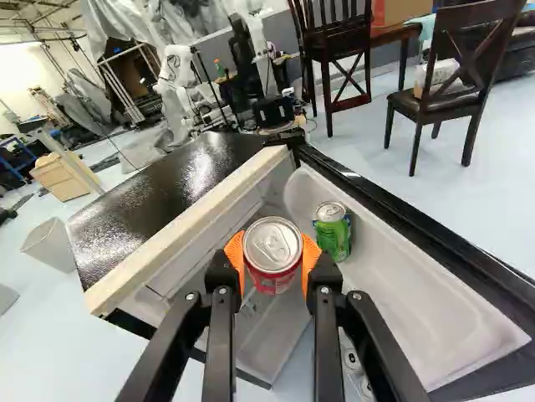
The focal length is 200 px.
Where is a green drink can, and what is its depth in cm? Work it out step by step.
Position in the image: (331, 224)
Endpoints: (315, 231), (350, 231)
Size in the image = 350 - 315 = 35 px
Physical size ≈ 5.9 cm
Distance = focal length · physical size / size in the image = 200 · 5.9 / 35 = 33.7 cm
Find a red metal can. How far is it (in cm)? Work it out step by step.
Position in the image: (272, 240)
Endpoints: (272, 216), (272, 294)
Size in the image = 294 - 216 = 78 px
Physical size ≈ 7.0 cm
Distance = focal length · physical size / size in the image = 200 · 7.0 / 78 = 17.9 cm
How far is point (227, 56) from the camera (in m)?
2.970
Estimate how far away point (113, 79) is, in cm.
411.0
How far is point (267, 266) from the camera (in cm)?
17.3
